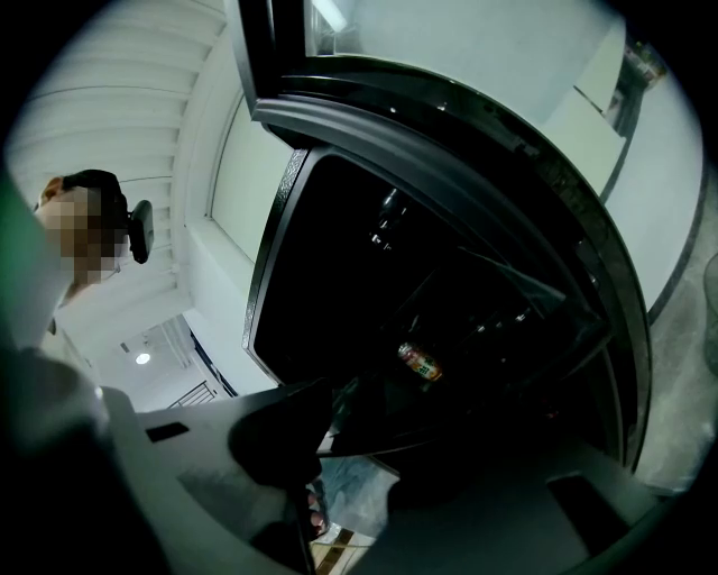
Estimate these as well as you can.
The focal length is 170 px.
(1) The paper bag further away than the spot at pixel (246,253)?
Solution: Paper bag not visible.
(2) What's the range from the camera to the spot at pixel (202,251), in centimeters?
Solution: 102.1 cm.
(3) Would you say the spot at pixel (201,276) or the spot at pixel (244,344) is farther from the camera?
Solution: The spot at pixel (201,276).
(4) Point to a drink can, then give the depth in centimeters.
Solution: (420,362), 35.6 cm
